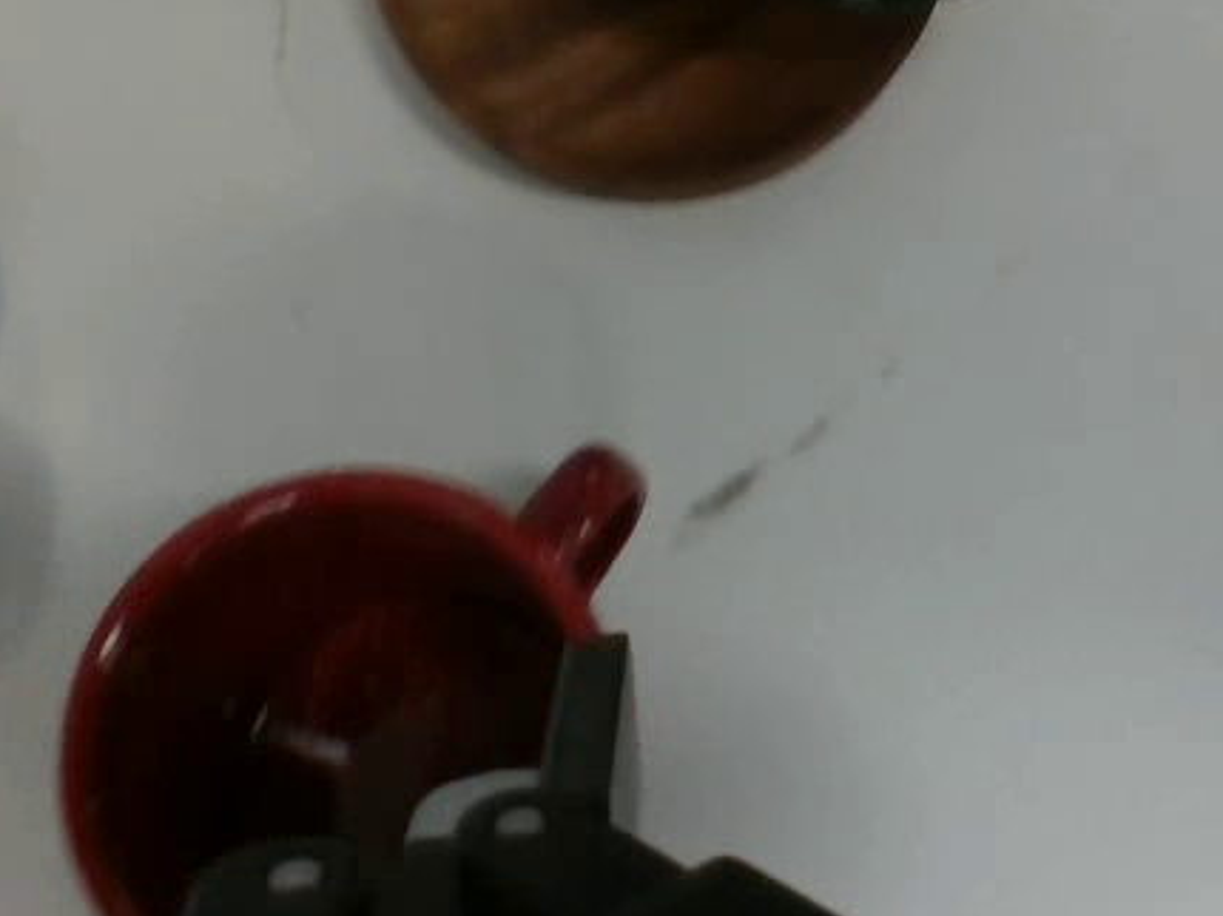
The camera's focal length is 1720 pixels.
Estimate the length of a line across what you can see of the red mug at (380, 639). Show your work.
Physical span ~ 12.7 cm
Opposite edges: (63, 806), (640, 503)
Span in the image = sqrt((640 - 63)**2 + (806 - 503)**2) = 652 px
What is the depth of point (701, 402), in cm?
41.4
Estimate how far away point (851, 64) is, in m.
0.43
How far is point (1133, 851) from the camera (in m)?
0.39
